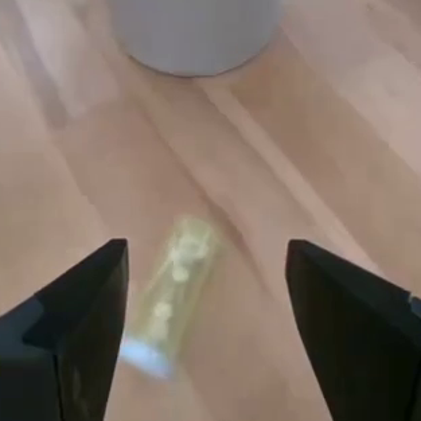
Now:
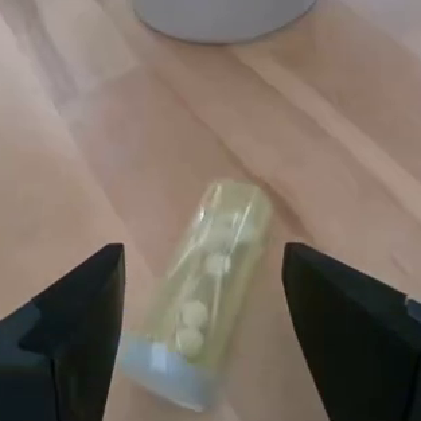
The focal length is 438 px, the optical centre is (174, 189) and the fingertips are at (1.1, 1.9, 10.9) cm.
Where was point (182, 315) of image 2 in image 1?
[155, 311]
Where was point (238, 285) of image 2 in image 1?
[196, 290]
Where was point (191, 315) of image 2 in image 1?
[161, 311]
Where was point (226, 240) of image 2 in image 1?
[189, 257]
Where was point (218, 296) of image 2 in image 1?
[181, 297]
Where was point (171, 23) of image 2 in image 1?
[149, 55]
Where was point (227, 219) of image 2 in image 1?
[190, 241]
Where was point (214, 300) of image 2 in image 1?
[177, 301]
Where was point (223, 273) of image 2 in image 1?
[185, 281]
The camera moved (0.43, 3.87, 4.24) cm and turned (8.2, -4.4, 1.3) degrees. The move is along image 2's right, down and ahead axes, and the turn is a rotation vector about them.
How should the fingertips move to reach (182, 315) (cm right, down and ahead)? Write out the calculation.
In image 1: (155, 311)
Lens distortion: small
Corrected for the turn = (155, 311) rotated by (-8.2, 4.4, -1.3) degrees = (192, 382)
Disparity in y = 382 - 315 = 67 px
Pixels from centre = 382 - 189 = 193 px
Depth = (focal length * move down - pixels from centre * move ahead) / disparity = (438 * 3.87 - 193 * 4.24) / 67 = (1695.06 - 818.32) / 67 = 876.74 / 67 = 13.1 cm
Right of the camera = (x - centre x) * depth / focal length = (182 - 174) * 13.1 / 438 = 0.2 cm
Down from the camera = (y - centre y) * depth / focal length = (315 - 189) * 13.1 / 438 = 3.8 cm
From the fingertips = (right, down, depth) - fingertips = (0.2, 3.8, 13.1) - (1.1, 1.9, 10.9) = (-0.9, 1.9, 2.2) cm
Between the fingers? no
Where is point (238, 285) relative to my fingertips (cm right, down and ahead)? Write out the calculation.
In image 1: (196, 290)
Lens distortion: small
Corrected for the turn = (196, 290) rotated by (-8.2, 4.4, -1.3) degrees = (235, 359)
Disparity in y = 359 - 285 = 74 px
Pixels from centre = 359 - 189 = 170 px
Depth = (focal length * move down - pixels from centre * move ahead) / disparity = (438 * 3.87 - 170 * 4.24) / 74 = (1695.06 - 720.8) / 74 = 974.26 / 74 = 13.2 cm
Right of the camera = (x - centre x) * depth / focal length = (238 - 174) * 13.2 / 438 = 1.9 cm
Down from the camera = (y - centre y) * depth / focal length = (285 - 189) * 13.2 / 438 = 2.9 cm
From the fingertips = (right, down, depth) - fingertips = (1.9, 2.9, 13.2) - (1.1, 1.9, 10.9) = (0.8, 1.0, 2.3) cm
Between the fingers? no
